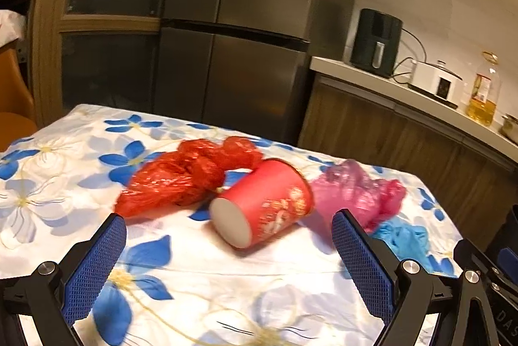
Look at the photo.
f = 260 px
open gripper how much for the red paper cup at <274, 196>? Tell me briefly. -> Maybe 5.9 centimetres.
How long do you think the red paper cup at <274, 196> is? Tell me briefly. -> Estimated 9.6 centimetres.
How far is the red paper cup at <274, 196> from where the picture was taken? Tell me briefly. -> 21.9 centimetres from the camera.
